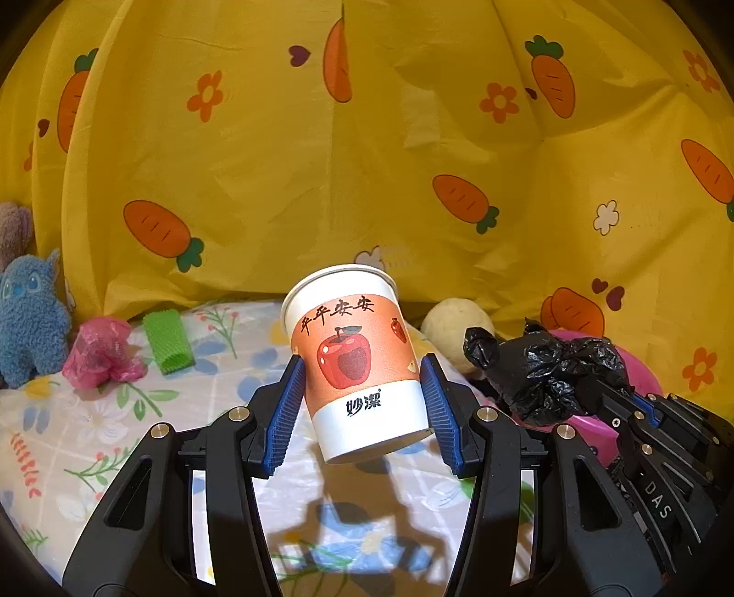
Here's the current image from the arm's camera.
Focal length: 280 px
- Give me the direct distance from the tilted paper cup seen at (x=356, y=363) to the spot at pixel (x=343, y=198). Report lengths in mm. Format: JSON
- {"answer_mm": 298}
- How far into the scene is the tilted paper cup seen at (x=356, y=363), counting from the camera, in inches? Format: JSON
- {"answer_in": 4.3}
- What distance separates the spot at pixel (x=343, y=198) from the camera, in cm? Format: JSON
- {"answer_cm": 36.2}
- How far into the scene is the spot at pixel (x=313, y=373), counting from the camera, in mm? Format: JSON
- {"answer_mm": 113}
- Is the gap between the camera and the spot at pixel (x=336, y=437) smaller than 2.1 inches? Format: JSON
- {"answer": false}
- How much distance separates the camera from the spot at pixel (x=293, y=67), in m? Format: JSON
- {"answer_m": 0.254}
